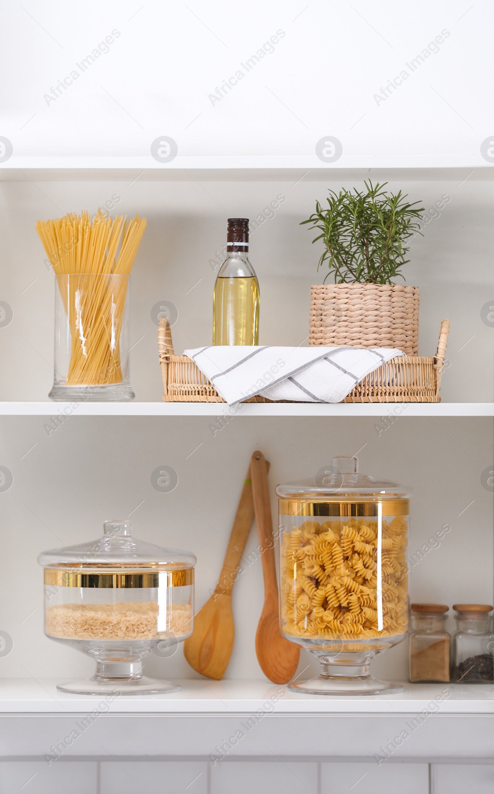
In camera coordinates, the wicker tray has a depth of 1.6 m.
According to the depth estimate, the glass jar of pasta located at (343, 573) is 1.6 m from the camera.
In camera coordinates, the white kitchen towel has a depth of 1.5 m.
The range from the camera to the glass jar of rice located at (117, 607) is 1.6 m.
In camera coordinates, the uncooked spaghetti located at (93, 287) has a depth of 1.6 m.
